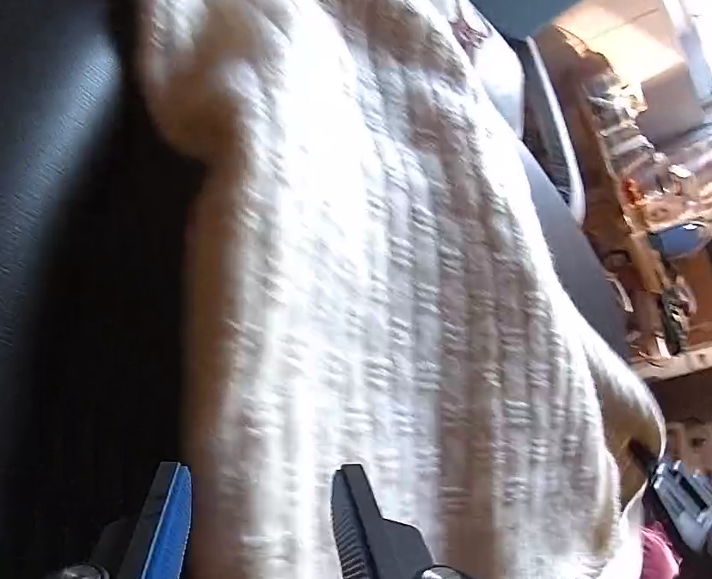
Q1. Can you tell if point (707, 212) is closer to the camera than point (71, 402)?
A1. Nope.

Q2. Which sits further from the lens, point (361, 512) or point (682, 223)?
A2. Point (682, 223).

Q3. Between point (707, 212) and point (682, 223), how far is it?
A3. Roughly 18.4 cm.

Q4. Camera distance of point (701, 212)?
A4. Roughly 180.2 cm.

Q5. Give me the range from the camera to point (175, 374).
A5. Roughly 15.5 cm.

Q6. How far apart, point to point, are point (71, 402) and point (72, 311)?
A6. Roughly 2.7 cm.

